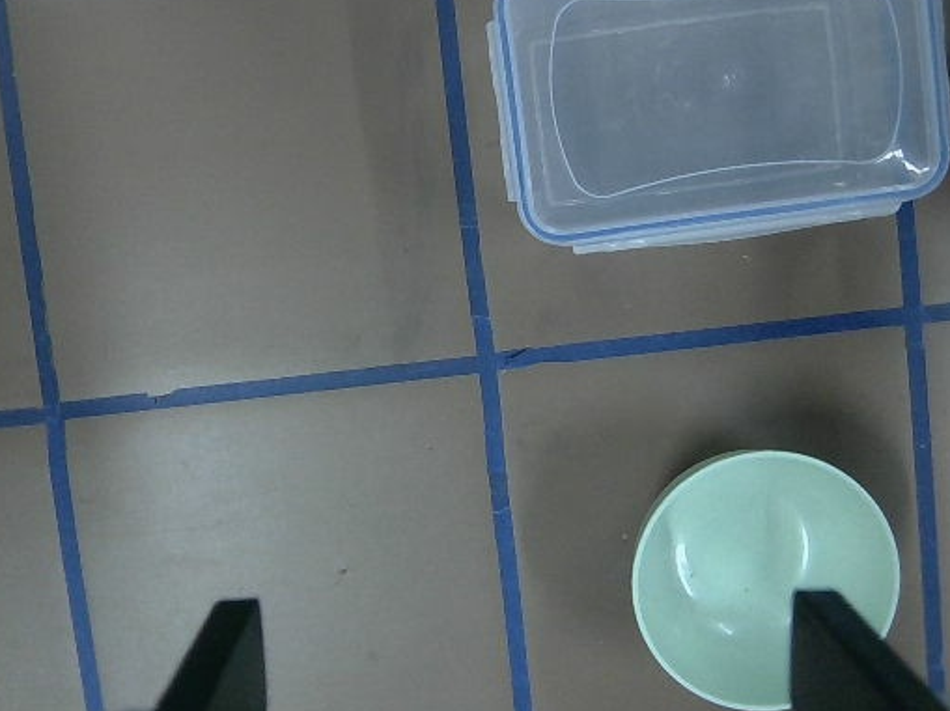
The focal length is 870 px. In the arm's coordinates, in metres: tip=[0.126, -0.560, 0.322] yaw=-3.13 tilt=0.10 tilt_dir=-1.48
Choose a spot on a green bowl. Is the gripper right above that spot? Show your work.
Green bowl: at (758, 525)
Spot straight below the gripper: (486, 398)
Error right in the image ≈ 0.149 m
Error up in the image ≈ -0.075 m
Image right, in the arm's axes = (cos(yaw), sin(yaw)) = (cos(-3.13), sin(-3.13)) = (-1.000, -0.012)
Image up, in the arm's axes = (-sin(yaw), cos(yaw)) = (0.012, -1.000)
Move = error right × image right + error up × image up = 0.149 × (-1.000, -0.012) + (-0.075) × (0.012, -1.000) = (-0.150, 0.073) m
Goal = tip + move = (0.126, -0.560) + (-0.150, 0.073) = (-0.024, -0.487) m
Length of the move = √((-0.150)² + 0.073²) = 0.167 m
Lined up (within 0.02 m)? 0.167 ≥ 0.02, so no
